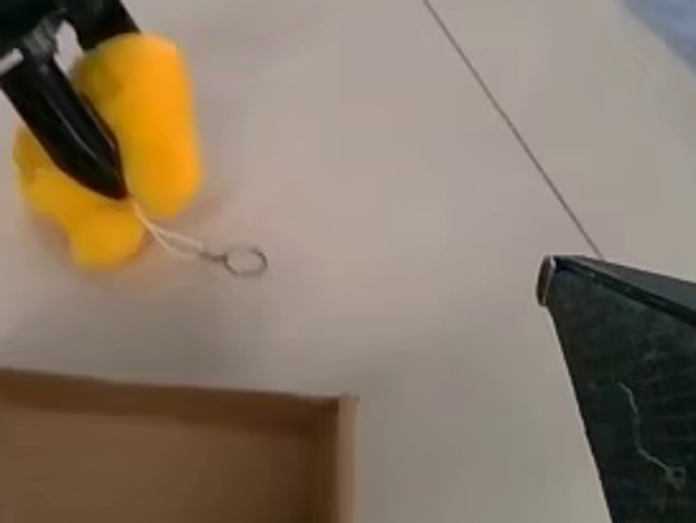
Where along the depth axis is the surface at (623, 215), counting from the camera? A rough figure will do. Spell it out.
Answer: Fifty-two centimetres.
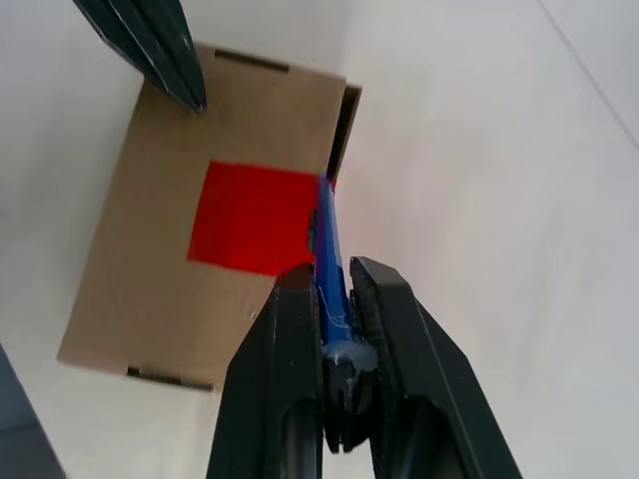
Where along the depth axis is the surface at (322, 308), counting from the camera? A rough figure will do. Spell it out.
Answer: Eight centimetres.
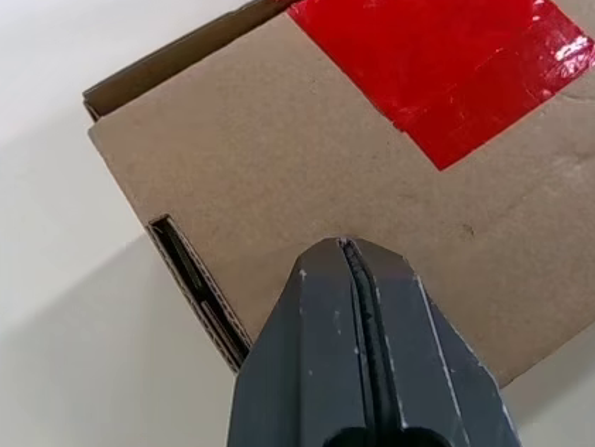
Where along the depth axis is the surface at (414, 367), counting from the camera? A rough figure will do. Spell it out.
Answer: Six centimetres.
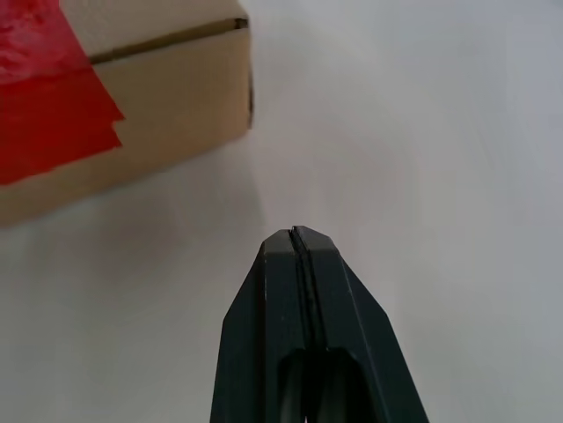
Where along the depth axis is the surface at (306, 330), counting from the camera? A rough figure will do. Spell it out.
Answer: Six centimetres.
